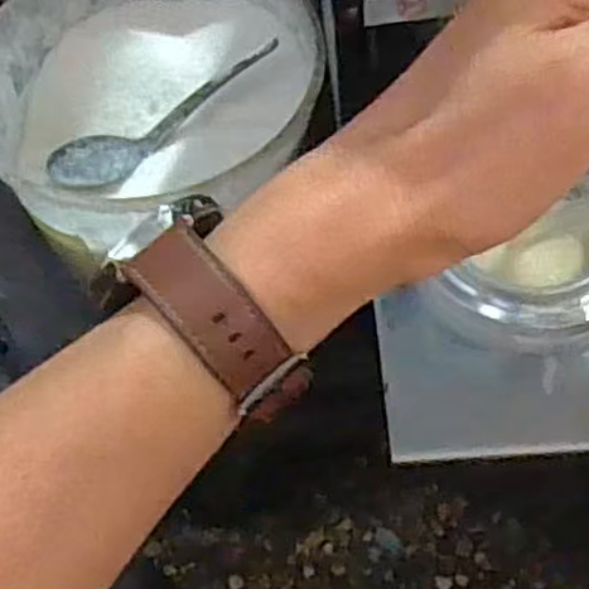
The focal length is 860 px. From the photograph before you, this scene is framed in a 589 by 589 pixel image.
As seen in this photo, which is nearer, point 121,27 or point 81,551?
point 81,551

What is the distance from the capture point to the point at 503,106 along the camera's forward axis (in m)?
0.203

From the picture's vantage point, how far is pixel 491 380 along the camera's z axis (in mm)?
441

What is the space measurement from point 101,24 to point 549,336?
1.175 feet

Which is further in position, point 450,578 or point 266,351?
point 450,578

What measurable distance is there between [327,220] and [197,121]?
32.5cm

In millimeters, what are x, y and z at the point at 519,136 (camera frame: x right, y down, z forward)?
(53, -37, 203)

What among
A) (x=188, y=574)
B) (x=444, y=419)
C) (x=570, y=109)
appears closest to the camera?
(x=570, y=109)

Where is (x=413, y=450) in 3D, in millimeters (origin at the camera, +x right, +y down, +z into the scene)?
(58, 76, 426)

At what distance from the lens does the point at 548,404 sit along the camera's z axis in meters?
0.432

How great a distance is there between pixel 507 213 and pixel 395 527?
764 mm

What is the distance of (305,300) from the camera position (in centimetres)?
22.4

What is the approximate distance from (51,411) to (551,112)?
141 millimetres

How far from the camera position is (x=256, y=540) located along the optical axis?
92.3 centimetres

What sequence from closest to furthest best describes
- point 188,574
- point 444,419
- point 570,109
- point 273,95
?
point 570,109 → point 444,419 → point 273,95 → point 188,574

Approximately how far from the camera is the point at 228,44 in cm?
54.9

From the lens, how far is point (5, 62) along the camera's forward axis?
53.3 cm

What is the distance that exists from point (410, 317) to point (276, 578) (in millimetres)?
536

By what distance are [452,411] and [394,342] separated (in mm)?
46

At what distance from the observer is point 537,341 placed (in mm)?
448

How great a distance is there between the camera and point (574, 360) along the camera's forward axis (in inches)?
17.31

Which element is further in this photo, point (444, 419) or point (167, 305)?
point (444, 419)

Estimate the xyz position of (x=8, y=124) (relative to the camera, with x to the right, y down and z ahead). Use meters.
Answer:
(-0.182, -0.108, 0.536)
